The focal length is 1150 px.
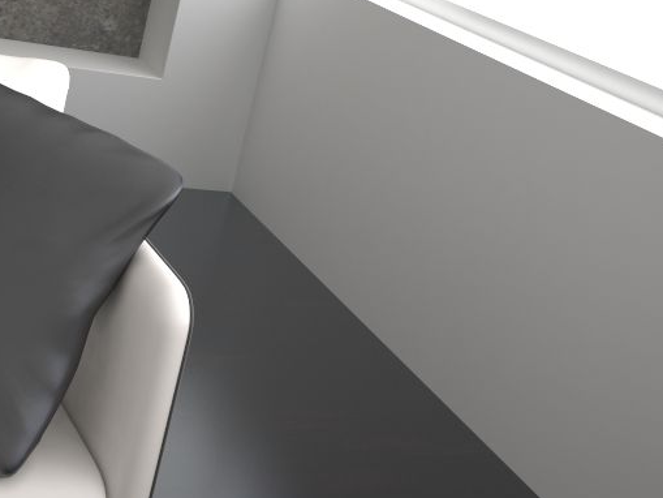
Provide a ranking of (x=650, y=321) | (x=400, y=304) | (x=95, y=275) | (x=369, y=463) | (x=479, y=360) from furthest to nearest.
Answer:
(x=400, y=304) > (x=479, y=360) > (x=369, y=463) > (x=650, y=321) > (x=95, y=275)

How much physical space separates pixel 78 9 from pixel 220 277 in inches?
47.8

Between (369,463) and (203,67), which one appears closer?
(369,463)

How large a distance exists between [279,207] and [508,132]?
1237 millimetres

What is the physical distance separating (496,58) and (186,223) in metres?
1.33

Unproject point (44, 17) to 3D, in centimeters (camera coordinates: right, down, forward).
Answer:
(-100, -80, 396)

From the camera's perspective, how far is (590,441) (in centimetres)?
254

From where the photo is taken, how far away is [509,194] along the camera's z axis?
2813 millimetres

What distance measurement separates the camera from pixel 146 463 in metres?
1.60

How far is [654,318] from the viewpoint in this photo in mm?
2385

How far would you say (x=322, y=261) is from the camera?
361 centimetres

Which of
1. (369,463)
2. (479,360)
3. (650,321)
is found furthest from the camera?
(479,360)

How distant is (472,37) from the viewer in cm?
321

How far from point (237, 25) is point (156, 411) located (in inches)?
102

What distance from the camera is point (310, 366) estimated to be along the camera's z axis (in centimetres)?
302

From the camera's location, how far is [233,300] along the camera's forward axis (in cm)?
330

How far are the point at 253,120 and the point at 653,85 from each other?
5.81 ft

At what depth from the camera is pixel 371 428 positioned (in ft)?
9.16

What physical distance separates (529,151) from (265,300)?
977 mm

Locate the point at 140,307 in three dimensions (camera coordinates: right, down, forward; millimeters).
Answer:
(-257, 75, 1575)

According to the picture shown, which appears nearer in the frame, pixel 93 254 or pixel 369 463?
pixel 93 254

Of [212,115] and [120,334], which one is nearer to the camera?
[120,334]

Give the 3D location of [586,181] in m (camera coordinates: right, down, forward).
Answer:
(0.58, -0.15, 2.58)
